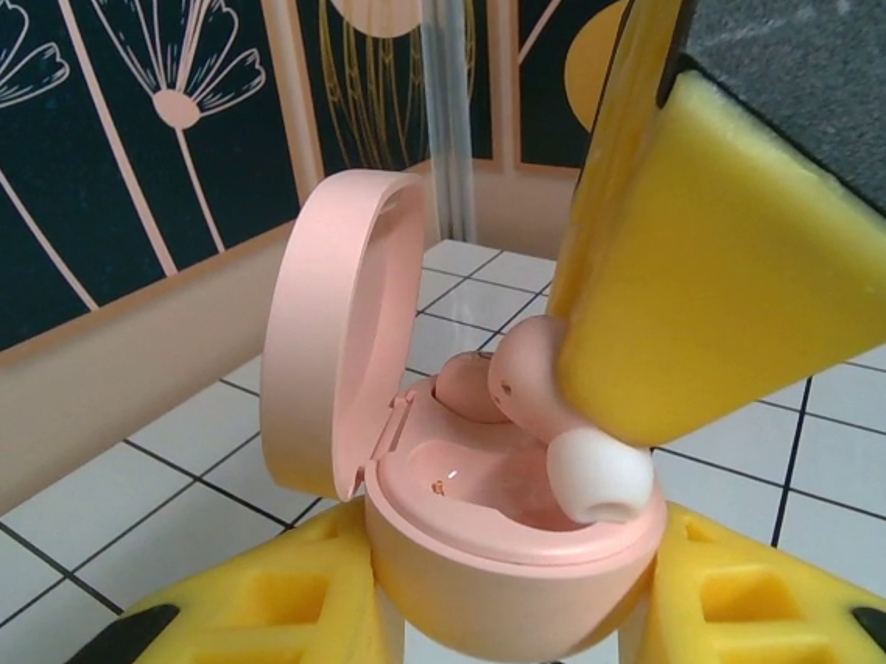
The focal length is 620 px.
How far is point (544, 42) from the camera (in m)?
0.755
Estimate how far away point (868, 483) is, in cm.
45.0
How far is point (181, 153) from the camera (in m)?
0.532
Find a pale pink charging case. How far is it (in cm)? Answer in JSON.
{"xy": [483, 563], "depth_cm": 6.8}
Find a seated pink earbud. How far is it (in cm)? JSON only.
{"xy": [600, 476], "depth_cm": 7.3}
